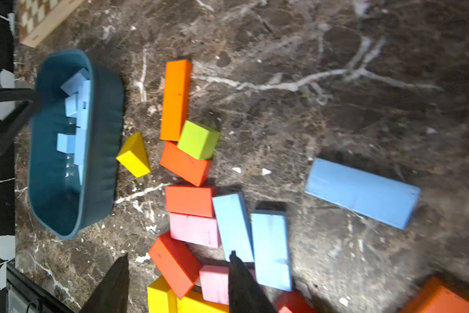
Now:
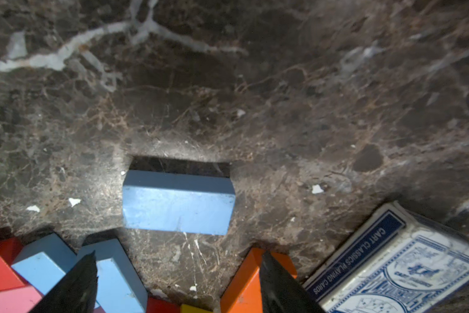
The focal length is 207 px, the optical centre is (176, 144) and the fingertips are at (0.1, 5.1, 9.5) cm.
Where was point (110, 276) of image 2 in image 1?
[275, 233]
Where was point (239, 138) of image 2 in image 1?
[426, 151]
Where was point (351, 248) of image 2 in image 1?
out of view
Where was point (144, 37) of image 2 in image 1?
[355, 77]
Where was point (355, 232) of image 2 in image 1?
out of view
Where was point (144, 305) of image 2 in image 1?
[291, 285]
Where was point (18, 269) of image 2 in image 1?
[215, 203]
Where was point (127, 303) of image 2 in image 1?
[278, 269]
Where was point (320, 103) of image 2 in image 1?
out of view
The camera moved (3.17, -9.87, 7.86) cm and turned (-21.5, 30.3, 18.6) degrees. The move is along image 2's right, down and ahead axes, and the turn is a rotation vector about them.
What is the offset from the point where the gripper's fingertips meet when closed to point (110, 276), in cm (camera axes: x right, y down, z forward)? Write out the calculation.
Same point in image 1: (275, 233)
Lens distortion: small
Without the rotation = (275, 233) rotated by (21.5, -30.3, -18.6) degrees = (165, 132)
Shift in y = 132 - 276 = -144 px
Pixels from centre = 132 - 144 = -12 px
Depth = (focal length * move down - pixels from centre * move ahead) / shift = (207 * (-9.87) - (-12) * 7.86) / (-144) = (-2043.09 - (-94.32)) / (-144) = -1948.77 / (-144) = 13.5 cm
Right of the camera ~ -4.3 cm
Down from the camera ~ 8.0 cm
From the fingertips = (right, down, depth) - fingertips = (-4.3, 8.0, 13.5) - (0.1, 5.1, 9.5) = (-4.4, 2.9, 4.0) cm
Between the fingers? no
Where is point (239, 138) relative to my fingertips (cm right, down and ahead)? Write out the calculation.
Same point in image 1: (426, 151)
Lens distortion: small
Without the rotation = (426, 151) rotated by (21.5, -30.3, -18.6) degrees = (246, 34)
Shift in y = 34 - 138 = -104 px
Pixels from centre = 34 - 144 = -110 px
Depth = (focal length * move down - pixels from centre * move ahead) / shift = (207 * (-9.87) - (-110) * 7.86) / (-104) = (-2043.09 - (-864.6)) / (-104) = -1178.49 / (-104) = 11.3 cm
Right of the camera = (x - centre x) * depth / focal length = (239 - 176) * 11.3 / 207 = 3.4 cm
Down from the camera = (y - centre y) * depth / focal length = (138 - 144) * 11.3 / 207 = -0.3 cm
From the fingertips = (right, down, depth) - fingertips = (3.4, -0.3, 11.3) - (0.1, 5.1, 9.5) = (3.3, -5.4, 1.8) cm
Between the fingers? no
